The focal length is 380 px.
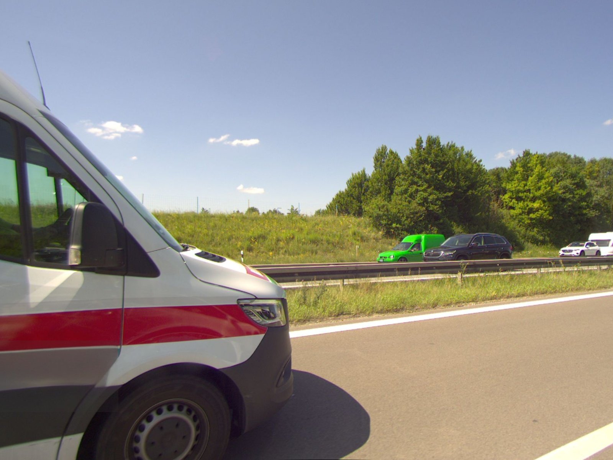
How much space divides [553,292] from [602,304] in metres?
1.73

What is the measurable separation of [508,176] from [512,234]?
443 inches

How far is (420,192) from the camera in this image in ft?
130

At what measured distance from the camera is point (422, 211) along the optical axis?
39851 millimetres

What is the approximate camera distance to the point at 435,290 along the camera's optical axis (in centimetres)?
824

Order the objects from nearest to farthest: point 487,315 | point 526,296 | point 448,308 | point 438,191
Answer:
point 487,315 → point 448,308 → point 526,296 → point 438,191

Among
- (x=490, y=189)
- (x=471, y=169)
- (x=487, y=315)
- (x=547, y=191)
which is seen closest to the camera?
(x=487, y=315)

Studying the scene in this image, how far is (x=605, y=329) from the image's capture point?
563 centimetres

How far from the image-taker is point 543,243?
154 ft

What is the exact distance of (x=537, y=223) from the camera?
5048 centimetres

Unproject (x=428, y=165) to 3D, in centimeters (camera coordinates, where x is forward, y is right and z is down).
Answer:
(4155, 1449, -703)

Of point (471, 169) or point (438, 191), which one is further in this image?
point (471, 169)

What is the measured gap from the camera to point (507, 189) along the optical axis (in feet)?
170

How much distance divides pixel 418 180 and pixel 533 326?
3839 cm

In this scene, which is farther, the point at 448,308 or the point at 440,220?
the point at 440,220

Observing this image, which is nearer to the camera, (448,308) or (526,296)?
(448,308)

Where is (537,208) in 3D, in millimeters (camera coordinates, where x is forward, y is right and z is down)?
(47964, 31593, -2783)

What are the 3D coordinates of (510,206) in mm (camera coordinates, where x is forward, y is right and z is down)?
(50798, 29464, -3105)

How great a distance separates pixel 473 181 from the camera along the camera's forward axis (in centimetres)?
4303

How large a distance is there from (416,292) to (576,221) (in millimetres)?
58401

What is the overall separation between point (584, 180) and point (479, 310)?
61.6 metres

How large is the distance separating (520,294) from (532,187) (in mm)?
48457

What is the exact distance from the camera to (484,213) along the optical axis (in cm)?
4712
